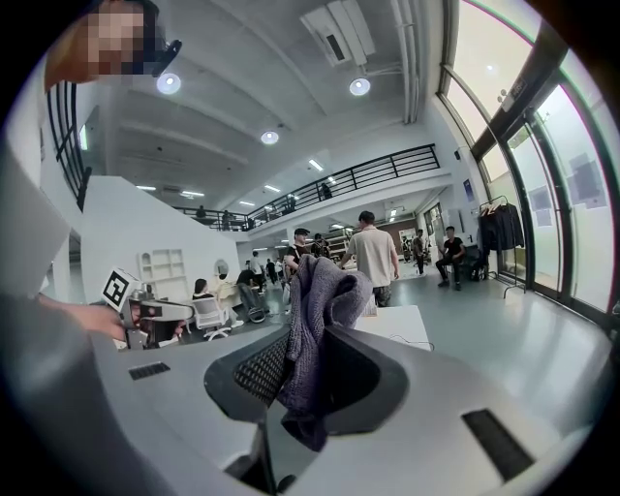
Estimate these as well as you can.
**Distance of point (347, 137) from the lens?**
3.93 m, roughly.

**At what distance from the camera does point (366, 139) appear?**
That's 3.86 m.

**Distance of point (232, 267) from the lens?**
3.87 m from the camera.

**At what distance from the camera does point (309, 119) appear?**
4.07 m from the camera.

**Of point (371, 268) and point (398, 136), which lies nearer to the camera?**
That's point (371, 268).

**Tell me how far into the scene point (203, 147) sits, measured from the camera.**
3.81 m from the camera.

